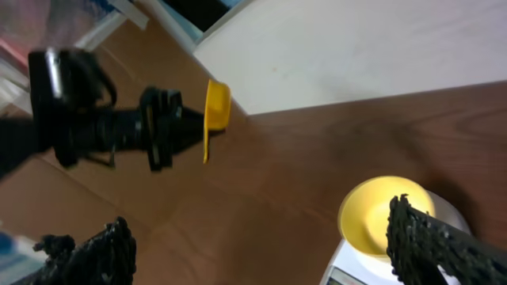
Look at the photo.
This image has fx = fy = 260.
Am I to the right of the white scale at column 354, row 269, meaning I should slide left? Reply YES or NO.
NO
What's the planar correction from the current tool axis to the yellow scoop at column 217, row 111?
left by 4.3 cm, down by 2.7 cm
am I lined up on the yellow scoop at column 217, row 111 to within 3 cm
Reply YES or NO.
NO
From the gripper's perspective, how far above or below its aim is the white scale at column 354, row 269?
down by 25.7 cm
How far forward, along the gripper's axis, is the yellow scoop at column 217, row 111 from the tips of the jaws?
approx. 23.2 cm
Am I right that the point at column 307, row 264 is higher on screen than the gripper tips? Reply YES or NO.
NO
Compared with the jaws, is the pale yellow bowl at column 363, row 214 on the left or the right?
right
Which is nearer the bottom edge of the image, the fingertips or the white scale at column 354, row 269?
the white scale at column 354, row 269
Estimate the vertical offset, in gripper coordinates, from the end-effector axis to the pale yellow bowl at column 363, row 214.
down by 19.5 cm
